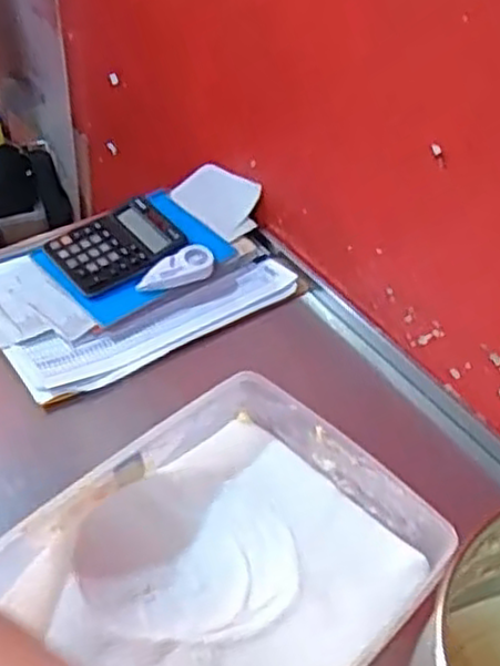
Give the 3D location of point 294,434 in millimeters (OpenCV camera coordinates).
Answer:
(39, 93, 723)

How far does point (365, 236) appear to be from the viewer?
34.55 inches

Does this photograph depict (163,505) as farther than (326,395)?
No

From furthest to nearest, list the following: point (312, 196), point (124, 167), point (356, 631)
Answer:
1. point (124, 167)
2. point (312, 196)
3. point (356, 631)

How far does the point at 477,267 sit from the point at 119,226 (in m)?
0.409

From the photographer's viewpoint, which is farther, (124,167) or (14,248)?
(124,167)

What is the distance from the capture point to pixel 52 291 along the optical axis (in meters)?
0.895

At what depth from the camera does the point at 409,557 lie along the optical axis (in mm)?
673

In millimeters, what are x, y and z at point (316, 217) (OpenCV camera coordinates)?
(76, -134, 937)

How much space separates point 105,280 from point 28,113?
2.671ft

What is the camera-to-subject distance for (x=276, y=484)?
726 millimetres

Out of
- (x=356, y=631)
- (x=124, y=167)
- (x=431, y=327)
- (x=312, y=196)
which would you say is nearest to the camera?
(x=356, y=631)

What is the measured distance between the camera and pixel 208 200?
1018mm

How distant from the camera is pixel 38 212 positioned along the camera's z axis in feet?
4.806

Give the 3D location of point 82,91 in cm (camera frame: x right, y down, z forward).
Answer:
(-27.4, -39.3, 128.2)

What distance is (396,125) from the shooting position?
2.692ft

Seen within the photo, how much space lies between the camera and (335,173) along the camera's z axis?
913 mm

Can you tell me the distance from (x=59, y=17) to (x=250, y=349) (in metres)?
0.700

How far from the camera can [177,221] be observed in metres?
0.945

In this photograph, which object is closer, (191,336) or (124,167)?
(191,336)

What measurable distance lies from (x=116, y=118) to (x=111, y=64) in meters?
0.087

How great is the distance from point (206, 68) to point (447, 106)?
41.3 centimetres

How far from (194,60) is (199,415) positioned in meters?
0.569
